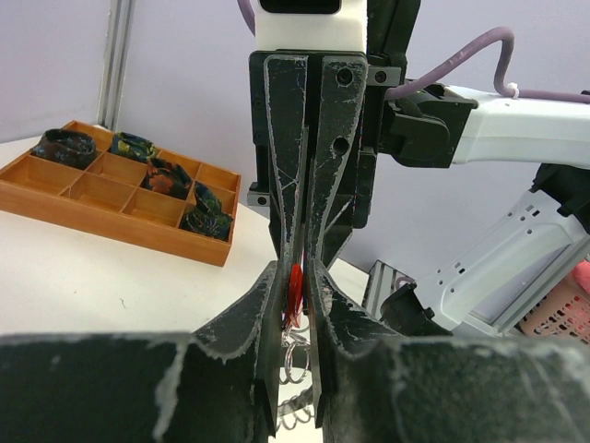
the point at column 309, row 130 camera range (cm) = 17.6
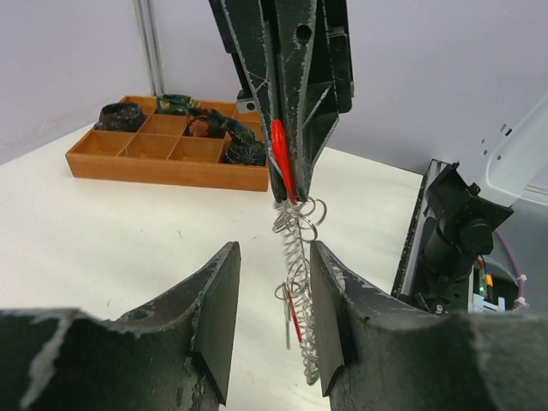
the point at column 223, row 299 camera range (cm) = 10.2
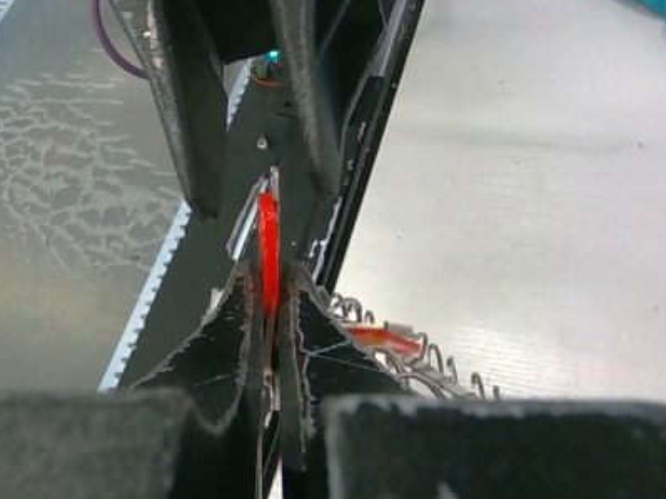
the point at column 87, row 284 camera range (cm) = 48.7
